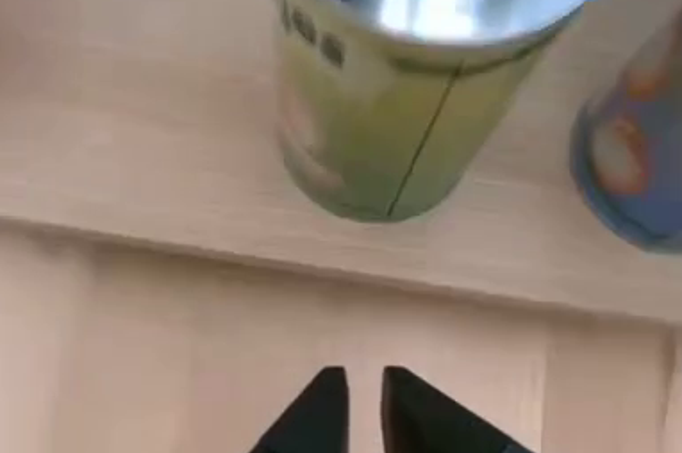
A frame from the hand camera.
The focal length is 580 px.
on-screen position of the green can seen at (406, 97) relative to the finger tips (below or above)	above
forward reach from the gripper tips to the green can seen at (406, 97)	2.6 cm
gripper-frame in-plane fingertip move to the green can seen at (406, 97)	right by 0.8 cm and up by 5.2 cm
